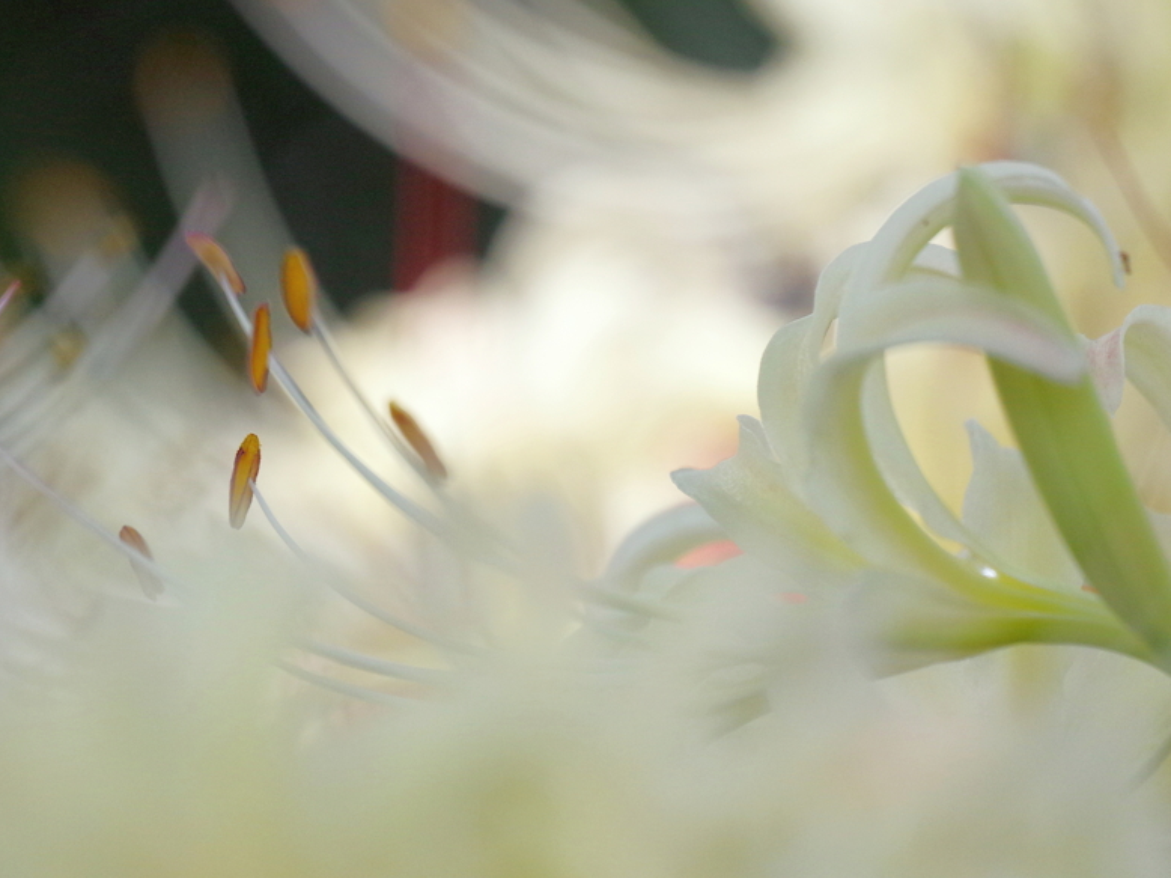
What's the depth to the pollen-covered anther at (x=244, y=479)? Tell me briefly.
=> It's 18.8cm away.
What's the camera depth reading for the out-of-focus stamen at (x=349, y=589)? Tell me briefly.
=> Approximately 19.1cm.
Tell me how far it is between the pollen-covered anther at (x=244, y=479) and the out-of-focus stamen at (x=349, y=589). Tell me briefly.
=> 1.1cm
Which one's further back, the point at (x=652, y=374) or the point at (x=1069, y=261)? Tell me briefly.
=> That's the point at (x=652, y=374).
